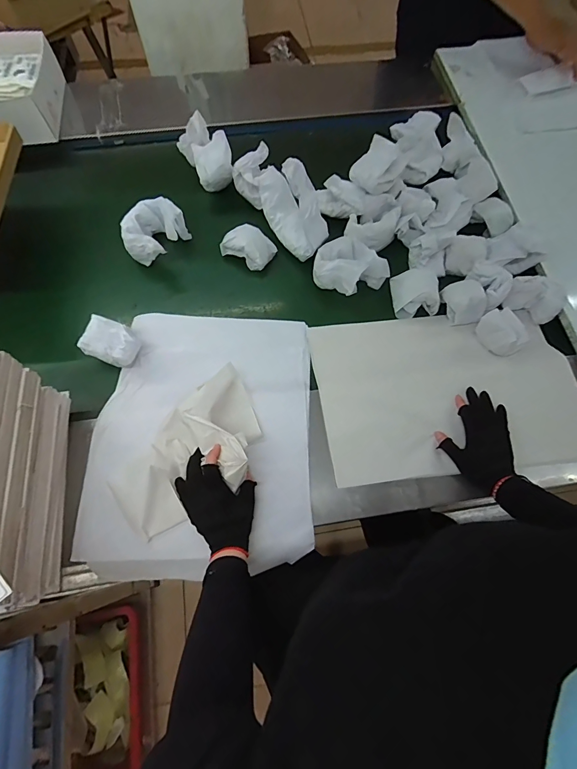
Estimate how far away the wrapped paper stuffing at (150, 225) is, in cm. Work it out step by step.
Endpoints: (124, 248), (182, 211)
Physical span ≈ 14.6 cm
Apparent span = sqrt((182 - 124)^2 + (248 - 211)^2) = 69 px
Focal length ≈ 360 px
Distance = focal length * physical span / apparent span = 360 * 14.6 / 69 = 76.2 cm
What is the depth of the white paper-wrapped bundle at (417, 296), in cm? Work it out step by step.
Endpoints: (411, 269), (411, 317)
Physical span ≈ 9.9 cm
Apparent span = 317 - 269 = 48 px
Distance = focal length * physical span / apparent span = 360 * 9.9 / 48 = 74.2 cm
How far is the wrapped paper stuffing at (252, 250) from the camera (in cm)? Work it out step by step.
Endpoints: (225, 234), (272, 259)
Physical span ≈ 11.4 cm
Apparent span = sqrt((272 - 225)^2 + (259 - 234)^2) = 53 px
Distance = focal length * physical span / apparent span = 360 * 11.4 / 53 = 77.4 cm
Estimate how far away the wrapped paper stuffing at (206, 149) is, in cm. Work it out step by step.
Endpoints: (189, 119), (229, 183)
Physical span ≈ 16.9 cm
Apparent span = sqrt((229 - 189)^2 + (183 - 119)^2) = 75 px
Distance = focal length * physical span / apparent span = 360 * 16.9 / 75 = 81.1 cm
